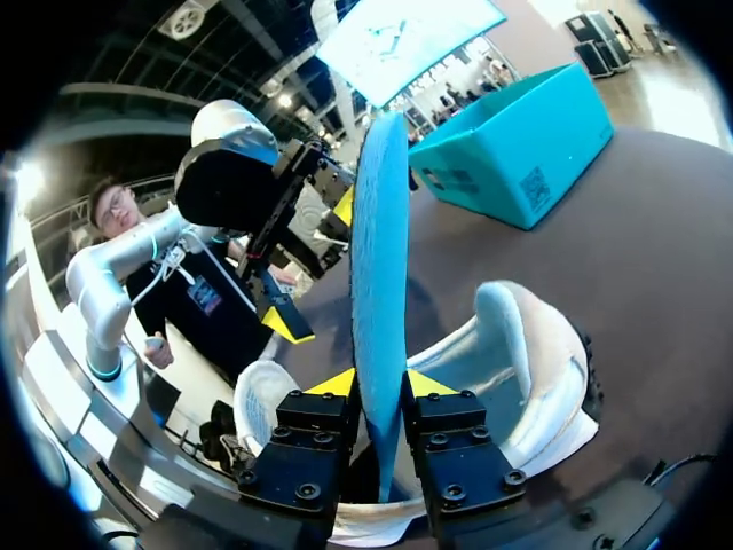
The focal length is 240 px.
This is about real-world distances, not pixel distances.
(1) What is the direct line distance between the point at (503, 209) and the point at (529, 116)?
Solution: 0.134 m
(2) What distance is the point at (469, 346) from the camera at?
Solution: 0.126 m
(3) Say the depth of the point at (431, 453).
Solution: 0.059 m
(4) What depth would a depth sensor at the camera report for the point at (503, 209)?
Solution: 0.285 m
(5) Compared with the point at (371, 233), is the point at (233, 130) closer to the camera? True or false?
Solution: false
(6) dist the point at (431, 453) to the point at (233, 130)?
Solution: 0.295 m
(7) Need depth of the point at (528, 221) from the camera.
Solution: 0.254 m
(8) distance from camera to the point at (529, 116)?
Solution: 0.196 m
